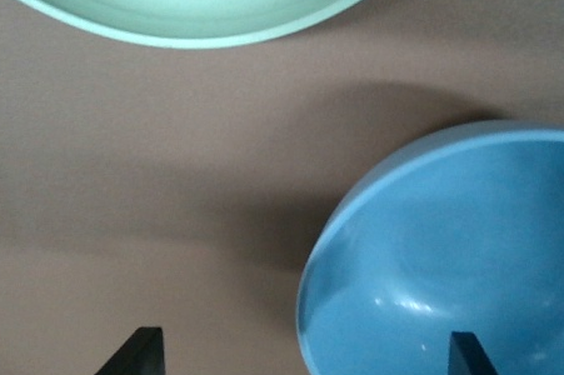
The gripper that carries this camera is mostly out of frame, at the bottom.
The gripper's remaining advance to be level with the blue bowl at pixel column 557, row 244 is 4 cm.
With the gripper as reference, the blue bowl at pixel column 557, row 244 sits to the right.
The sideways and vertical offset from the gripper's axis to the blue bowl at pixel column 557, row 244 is 10 cm to the right and 3 cm up.
